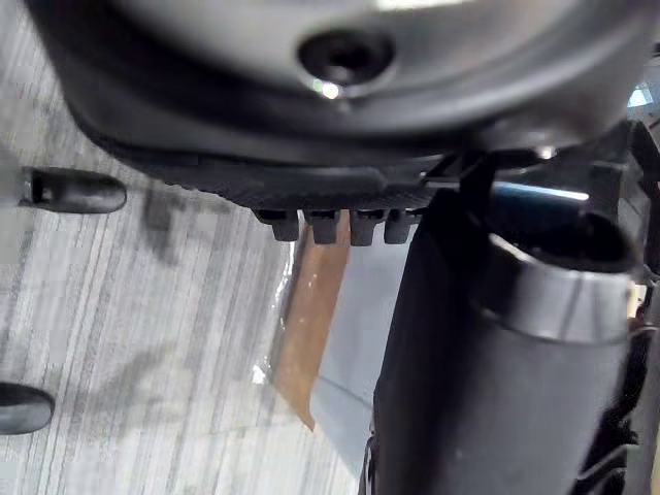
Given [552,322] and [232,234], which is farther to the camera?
[232,234]

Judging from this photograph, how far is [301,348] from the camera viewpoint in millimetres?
642

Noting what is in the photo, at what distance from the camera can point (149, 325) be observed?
1.848ft

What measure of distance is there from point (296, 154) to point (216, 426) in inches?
29.80

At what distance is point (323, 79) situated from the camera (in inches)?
1.64

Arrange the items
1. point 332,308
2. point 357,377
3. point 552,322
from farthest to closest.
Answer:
point 332,308, point 357,377, point 552,322

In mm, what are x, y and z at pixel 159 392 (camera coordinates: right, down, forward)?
(-348, 244, 586)

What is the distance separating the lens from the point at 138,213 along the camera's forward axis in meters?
0.535

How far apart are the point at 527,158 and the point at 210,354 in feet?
2.252

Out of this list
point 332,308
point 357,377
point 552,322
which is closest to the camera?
point 552,322

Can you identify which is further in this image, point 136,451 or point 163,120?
point 136,451

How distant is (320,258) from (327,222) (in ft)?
1.617

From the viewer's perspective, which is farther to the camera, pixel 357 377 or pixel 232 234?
pixel 232 234

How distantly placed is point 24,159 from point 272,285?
0.446 metres

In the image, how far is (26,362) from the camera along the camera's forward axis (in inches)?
18.79

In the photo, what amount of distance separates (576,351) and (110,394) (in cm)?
70.2

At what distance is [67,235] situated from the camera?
19.21 inches

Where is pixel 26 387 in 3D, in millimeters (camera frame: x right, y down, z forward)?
(-499, 195, 479)

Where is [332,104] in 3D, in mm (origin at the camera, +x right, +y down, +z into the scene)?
(-1, -22, 43)

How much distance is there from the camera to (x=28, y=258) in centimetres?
46.6

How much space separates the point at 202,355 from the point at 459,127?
2.240ft

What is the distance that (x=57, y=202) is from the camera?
448 mm

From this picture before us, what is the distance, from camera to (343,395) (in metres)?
0.486
